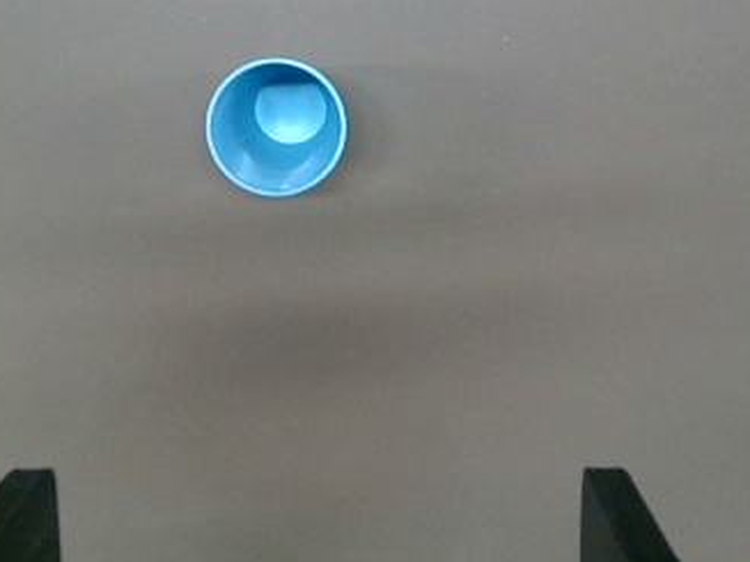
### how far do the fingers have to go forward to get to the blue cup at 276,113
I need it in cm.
42.5 centimetres

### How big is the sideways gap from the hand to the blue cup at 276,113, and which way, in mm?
Left: 57 millimetres

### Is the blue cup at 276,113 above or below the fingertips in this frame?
Above

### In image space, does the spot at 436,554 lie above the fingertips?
No

